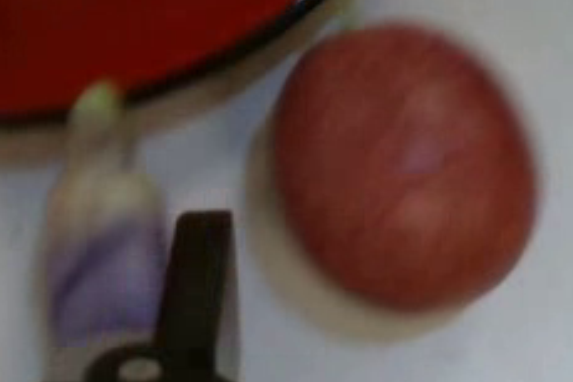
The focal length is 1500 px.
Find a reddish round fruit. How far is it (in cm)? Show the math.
Pixel: (403, 157)
Endpoints: (404, 26), (404, 308)
Size in pixels = 308 - 26 = 282 px
Real size ≈ 6.3 cm
Distance = focal length * real size / size in pixels = 1500 * 6.3 / 282 = 33.5 cm
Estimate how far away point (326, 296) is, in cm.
37.1
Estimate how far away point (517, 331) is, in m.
0.365
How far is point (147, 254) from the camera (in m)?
0.337
